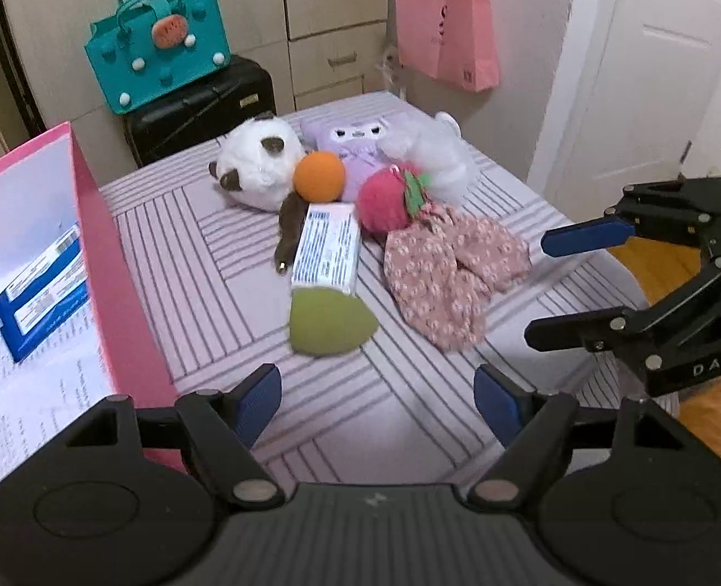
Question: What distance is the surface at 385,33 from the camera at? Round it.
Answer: ~45 in

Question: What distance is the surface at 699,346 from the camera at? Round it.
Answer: ~5 in

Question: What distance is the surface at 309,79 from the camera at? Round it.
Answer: ~45 in

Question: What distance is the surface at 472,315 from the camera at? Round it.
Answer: ~10 in

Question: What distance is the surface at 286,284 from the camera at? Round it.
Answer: ~11 in

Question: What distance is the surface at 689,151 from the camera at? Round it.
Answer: ~47 in

